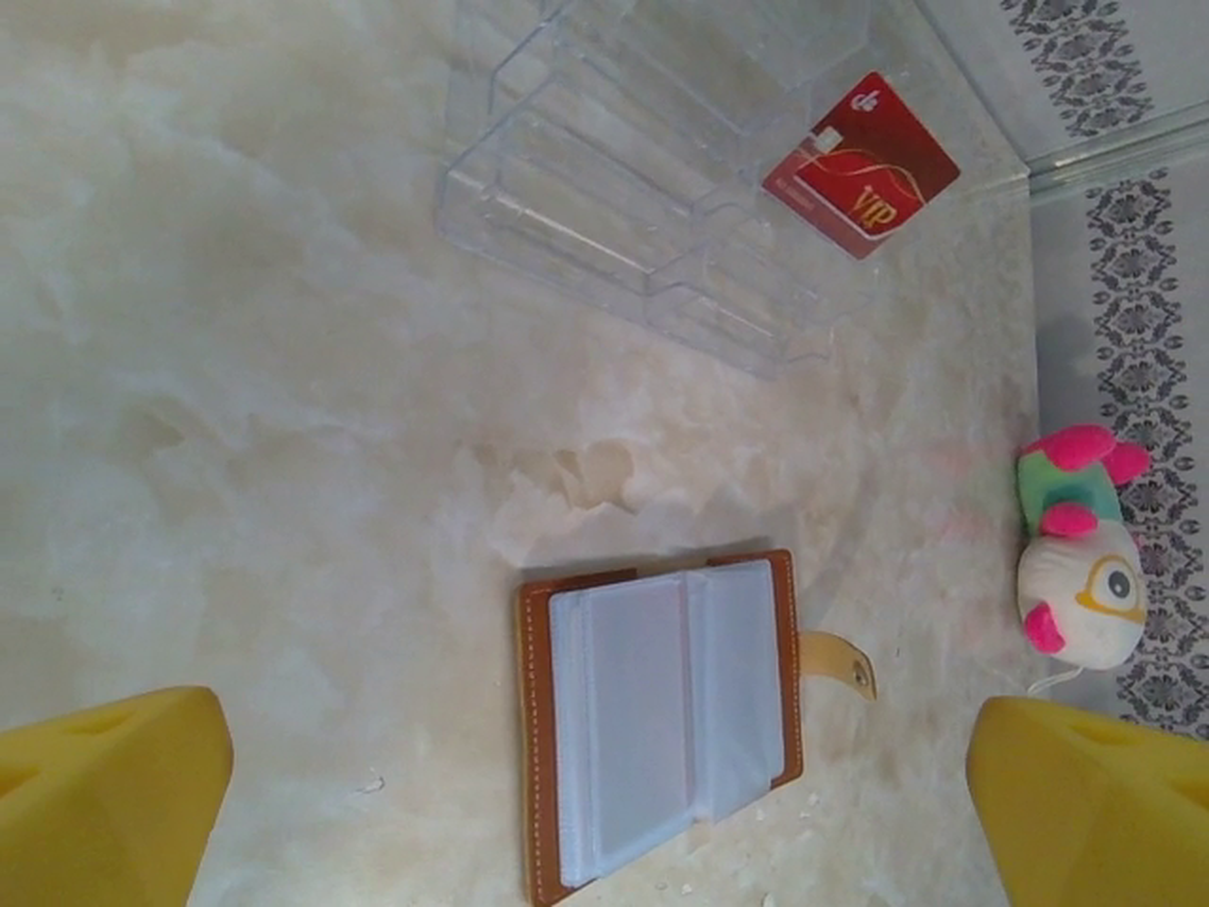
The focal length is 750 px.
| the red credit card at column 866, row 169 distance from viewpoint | 29.4 cm |
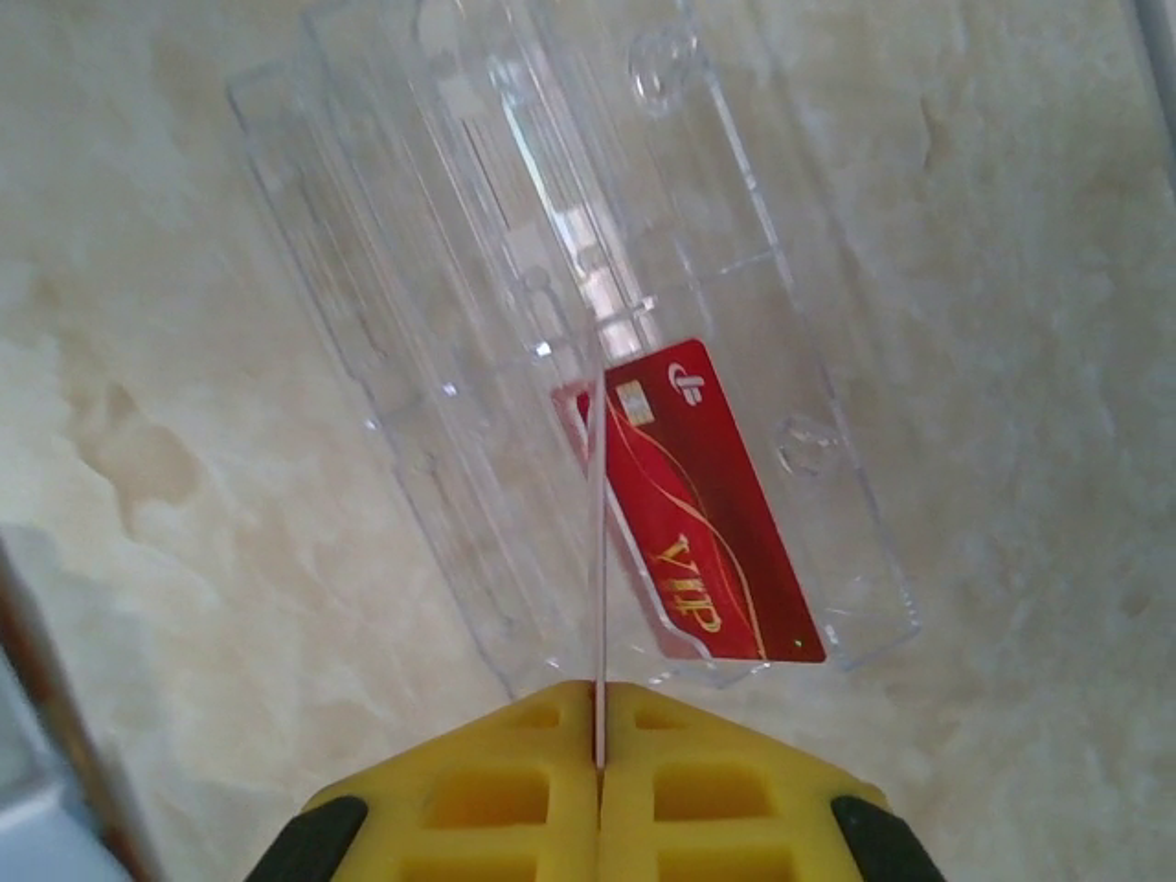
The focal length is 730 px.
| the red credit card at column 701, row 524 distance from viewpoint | 18.3 cm |
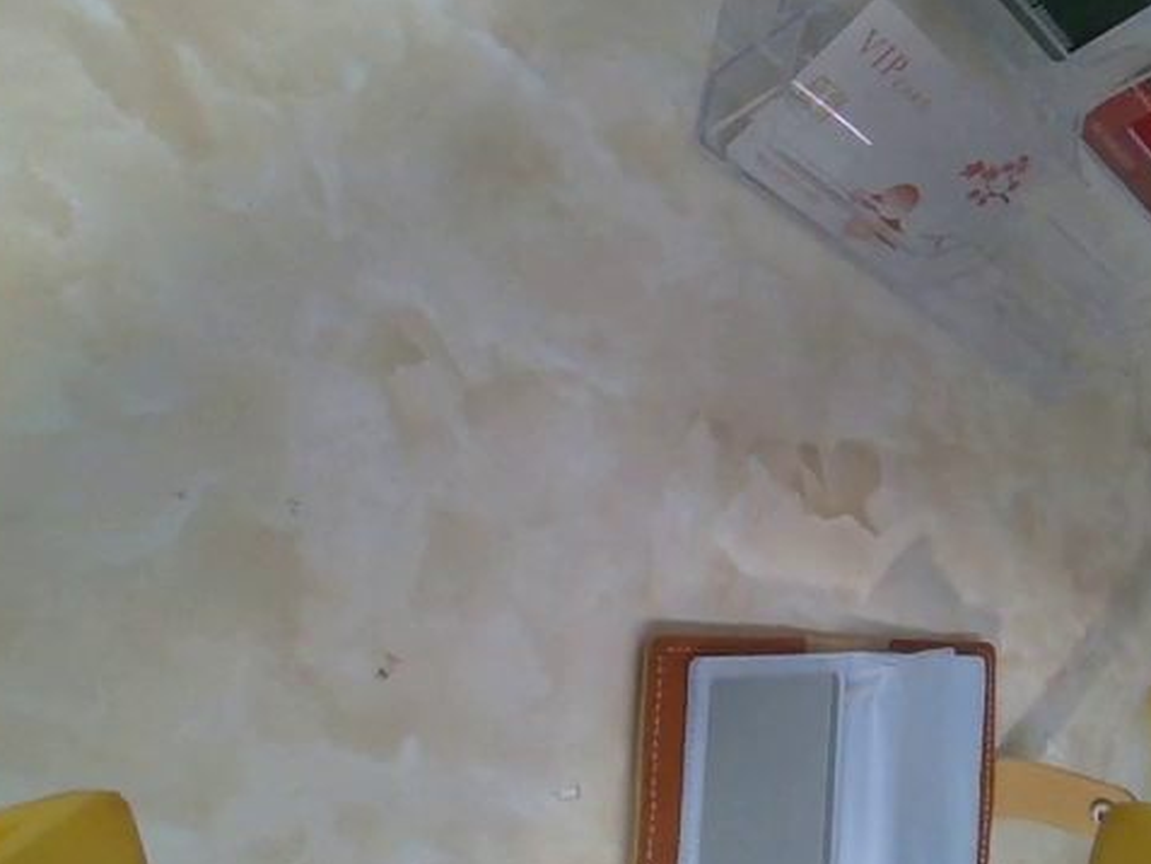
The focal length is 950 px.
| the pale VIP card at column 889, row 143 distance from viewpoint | 26.0 cm |
